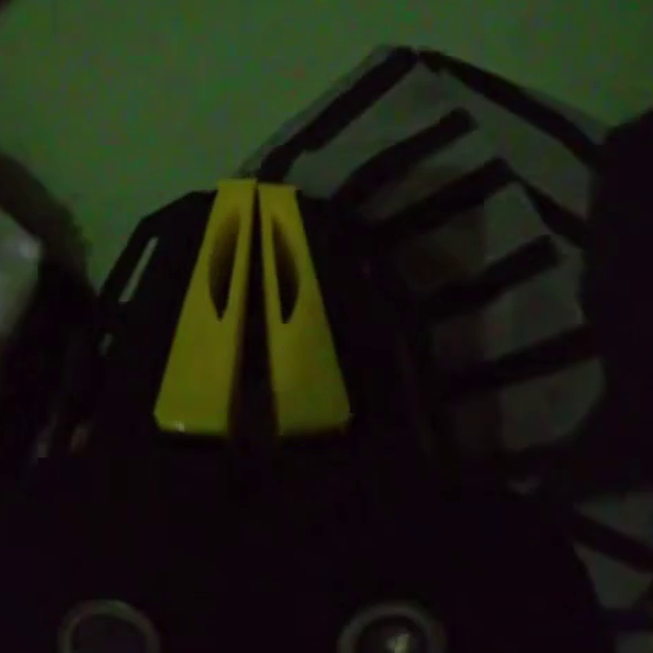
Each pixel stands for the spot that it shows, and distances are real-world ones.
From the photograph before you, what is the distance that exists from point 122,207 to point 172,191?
3.5 centimetres

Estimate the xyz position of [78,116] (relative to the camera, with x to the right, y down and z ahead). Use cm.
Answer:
(-17.6, -14.0, 21.3)

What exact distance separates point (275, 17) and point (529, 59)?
0.537 feet

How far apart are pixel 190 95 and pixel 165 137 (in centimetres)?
3.2

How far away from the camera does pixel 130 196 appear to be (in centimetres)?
20.5

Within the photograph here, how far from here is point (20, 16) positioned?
0.763ft

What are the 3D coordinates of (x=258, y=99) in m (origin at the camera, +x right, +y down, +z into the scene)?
(-0.037, -0.128, 0.196)

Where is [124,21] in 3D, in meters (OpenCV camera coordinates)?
(-0.155, -0.227, 0.212)

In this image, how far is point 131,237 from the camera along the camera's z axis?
19.8cm

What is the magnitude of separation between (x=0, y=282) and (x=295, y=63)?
0.206 meters

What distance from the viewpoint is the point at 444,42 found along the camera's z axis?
0.603 ft

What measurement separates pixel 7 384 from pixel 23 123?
206 millimetres

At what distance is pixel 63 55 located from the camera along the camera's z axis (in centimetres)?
21.9

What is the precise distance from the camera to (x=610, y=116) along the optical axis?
0.173 meters

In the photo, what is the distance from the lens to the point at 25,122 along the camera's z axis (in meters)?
0.221

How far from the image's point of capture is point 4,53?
231mm

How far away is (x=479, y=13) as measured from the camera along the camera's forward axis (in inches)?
7.13

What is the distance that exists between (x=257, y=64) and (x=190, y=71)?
4.7cm
